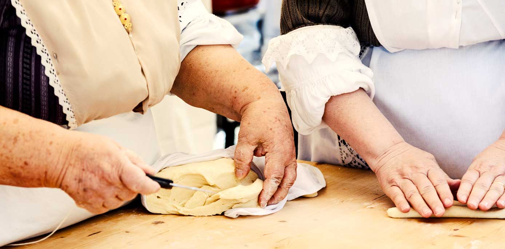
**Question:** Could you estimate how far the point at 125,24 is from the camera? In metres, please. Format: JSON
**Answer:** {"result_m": 1.232}

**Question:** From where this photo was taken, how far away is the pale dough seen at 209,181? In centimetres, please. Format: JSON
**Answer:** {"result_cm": 132.9}

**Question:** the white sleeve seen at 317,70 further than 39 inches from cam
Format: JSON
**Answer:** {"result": true}

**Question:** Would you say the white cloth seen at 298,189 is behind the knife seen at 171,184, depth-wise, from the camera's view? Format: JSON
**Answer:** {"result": true}

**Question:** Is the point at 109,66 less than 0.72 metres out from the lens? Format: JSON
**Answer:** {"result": false}

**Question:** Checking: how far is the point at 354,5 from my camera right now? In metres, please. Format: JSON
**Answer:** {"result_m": 1.535}

